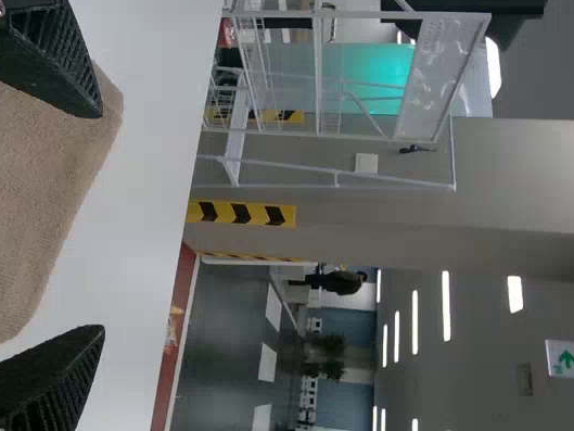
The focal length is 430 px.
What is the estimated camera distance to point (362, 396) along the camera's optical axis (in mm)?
11540

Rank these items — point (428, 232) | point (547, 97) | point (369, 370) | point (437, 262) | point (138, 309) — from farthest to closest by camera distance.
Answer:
point (369, 370)
point (547, 97)
point (437, 262)
point (428, 232)
point (138, 309)

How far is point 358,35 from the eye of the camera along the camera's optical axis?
7715mm

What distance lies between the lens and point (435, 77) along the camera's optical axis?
5.199 feet

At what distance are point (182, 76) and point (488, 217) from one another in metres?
1.99

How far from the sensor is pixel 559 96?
3.58 m

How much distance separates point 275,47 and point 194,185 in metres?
1.06

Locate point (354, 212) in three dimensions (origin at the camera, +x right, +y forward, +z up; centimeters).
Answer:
(35.5, 229.0, 1.7)

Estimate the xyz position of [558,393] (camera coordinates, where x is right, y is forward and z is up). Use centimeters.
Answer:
(199.1, 317.5, -131.2)

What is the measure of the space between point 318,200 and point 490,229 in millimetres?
884

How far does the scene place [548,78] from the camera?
3751 mm

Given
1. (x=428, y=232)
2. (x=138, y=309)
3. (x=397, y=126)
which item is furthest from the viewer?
(x=428, y=232)

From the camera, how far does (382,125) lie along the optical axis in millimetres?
2493

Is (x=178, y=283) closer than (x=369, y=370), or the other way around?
(x=178, y=283)

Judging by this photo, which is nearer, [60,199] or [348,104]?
[60,199]

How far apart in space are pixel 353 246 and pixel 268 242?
522 millimetres

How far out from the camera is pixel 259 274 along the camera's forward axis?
6.08 m

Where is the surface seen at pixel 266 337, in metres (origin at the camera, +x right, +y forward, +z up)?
(-0.335, 6.840, -1.957)

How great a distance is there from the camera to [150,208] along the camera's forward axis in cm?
52.0

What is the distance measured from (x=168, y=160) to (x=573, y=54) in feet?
12.79

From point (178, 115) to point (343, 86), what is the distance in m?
2.08

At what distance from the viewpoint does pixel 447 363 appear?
605.5 cm

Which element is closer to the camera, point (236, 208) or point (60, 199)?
point (60, 199)
